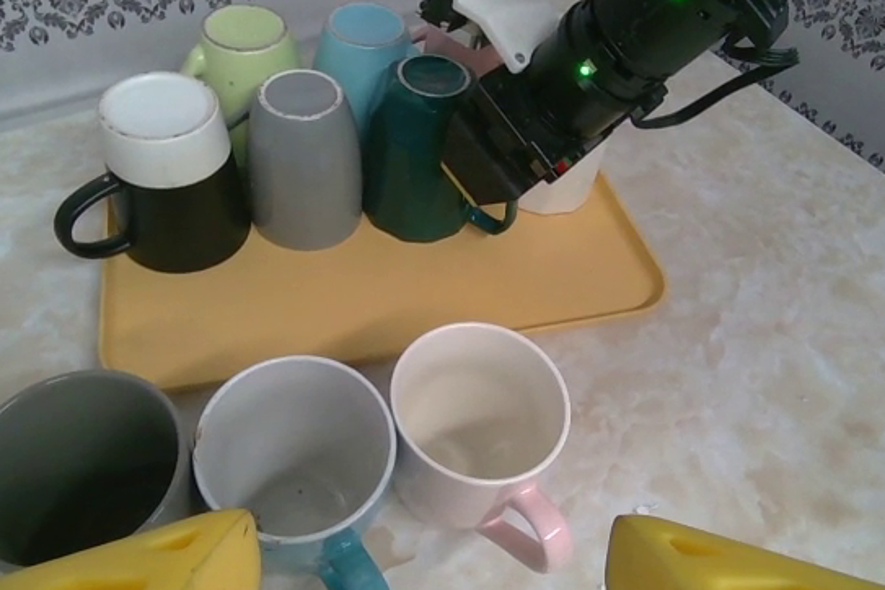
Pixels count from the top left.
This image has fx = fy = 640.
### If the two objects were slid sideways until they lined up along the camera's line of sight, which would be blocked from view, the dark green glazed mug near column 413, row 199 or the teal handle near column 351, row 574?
the dark green glazed mug

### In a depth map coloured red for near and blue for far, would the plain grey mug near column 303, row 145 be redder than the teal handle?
no

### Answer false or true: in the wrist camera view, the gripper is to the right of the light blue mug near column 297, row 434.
true

